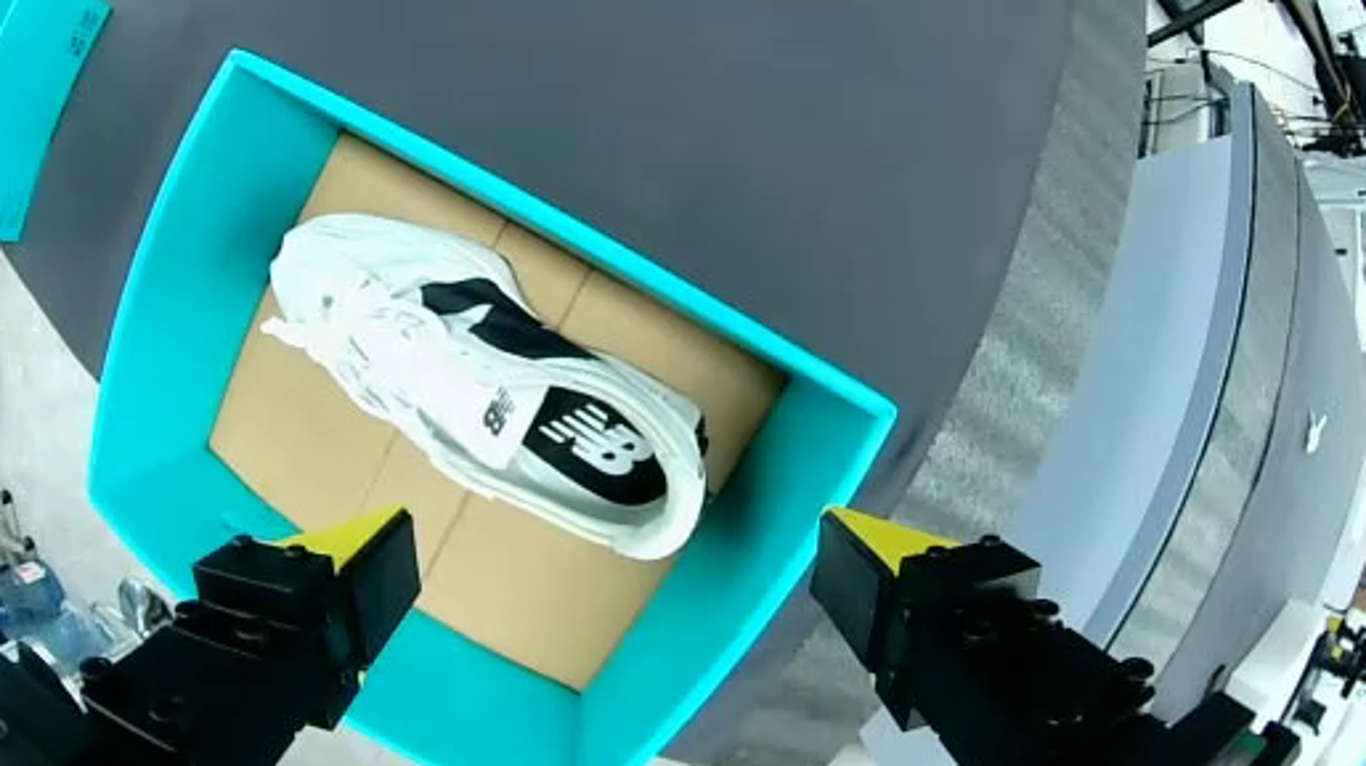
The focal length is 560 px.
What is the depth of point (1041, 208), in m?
0.359
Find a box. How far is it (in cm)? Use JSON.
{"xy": [550, 748], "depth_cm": 27.8}
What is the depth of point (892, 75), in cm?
35.9
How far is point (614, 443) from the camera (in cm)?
30.6
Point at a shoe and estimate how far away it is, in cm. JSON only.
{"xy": [415, 316], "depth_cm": 26.2}
